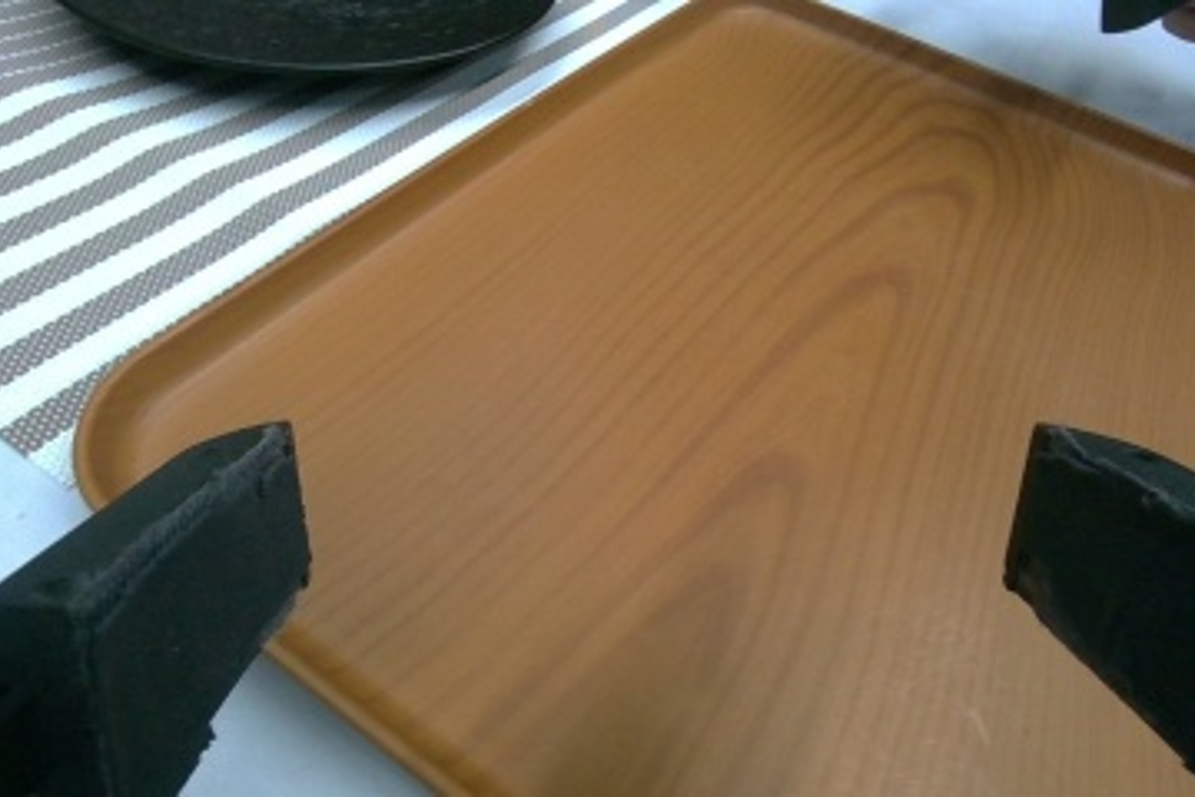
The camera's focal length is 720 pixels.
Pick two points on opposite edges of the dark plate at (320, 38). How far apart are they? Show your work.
True size ~ 14.0 cm
Edges: (111, 36), (512, 36)
Apparent size = 512 - 111 = 401 px
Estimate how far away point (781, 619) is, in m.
0.164
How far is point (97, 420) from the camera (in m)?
0.162
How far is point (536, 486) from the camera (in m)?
0.177
